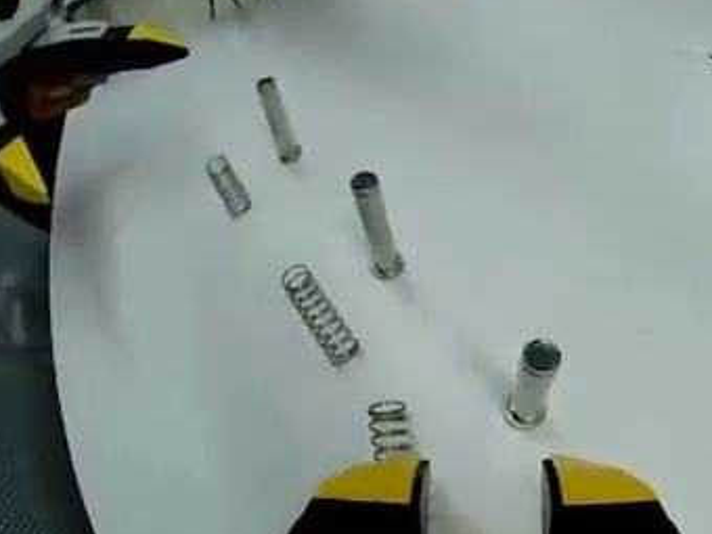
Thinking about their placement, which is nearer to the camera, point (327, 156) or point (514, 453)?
point (514, 453)

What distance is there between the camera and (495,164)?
247 mm

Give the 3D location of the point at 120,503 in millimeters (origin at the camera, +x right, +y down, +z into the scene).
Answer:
(-124, 111, 174)

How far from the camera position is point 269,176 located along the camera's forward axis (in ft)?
0.929

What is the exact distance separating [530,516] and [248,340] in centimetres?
14.8

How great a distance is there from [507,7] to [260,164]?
31.4 centimetres

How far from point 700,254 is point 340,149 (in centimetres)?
22.5

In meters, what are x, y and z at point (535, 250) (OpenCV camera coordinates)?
(0.087, -0.009, 0.205)

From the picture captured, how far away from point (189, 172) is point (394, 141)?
15.3 cm

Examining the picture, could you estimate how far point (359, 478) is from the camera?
94mm

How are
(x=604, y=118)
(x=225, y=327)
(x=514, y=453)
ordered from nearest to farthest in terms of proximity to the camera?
(x=514, y=453), (x=225, y=327), (x=604, y=118)

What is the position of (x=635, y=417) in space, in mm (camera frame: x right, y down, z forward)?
(109, 62, 145)

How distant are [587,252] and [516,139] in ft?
0.316

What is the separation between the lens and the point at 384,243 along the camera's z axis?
199 millimetres

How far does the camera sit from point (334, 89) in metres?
0.335

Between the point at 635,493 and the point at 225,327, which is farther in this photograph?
the point at 225,327

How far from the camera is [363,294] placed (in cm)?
21.2

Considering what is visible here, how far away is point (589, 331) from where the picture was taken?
17.3cm

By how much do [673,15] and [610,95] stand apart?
0.844 ft

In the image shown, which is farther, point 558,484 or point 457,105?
point 457,105

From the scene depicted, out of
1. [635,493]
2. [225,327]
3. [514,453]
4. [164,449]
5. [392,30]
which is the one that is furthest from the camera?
[392,30]

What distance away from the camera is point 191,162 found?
31.8 cm

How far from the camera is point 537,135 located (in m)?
0.257
